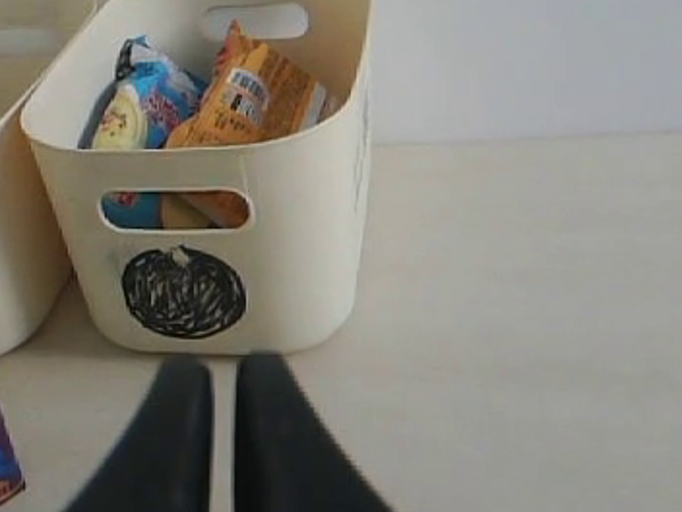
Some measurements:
What distance separates pixel (221, 70) from the camera?
Answer: 576 mm
What distance separates pixel (351, 396) from the camera?
Answer: 509 mm
What distance separates pixel (150, 303) from the camera?
Answer: 512 mm
What distance separates pixel (231, 390) from the camera?
Answer: 106 mm
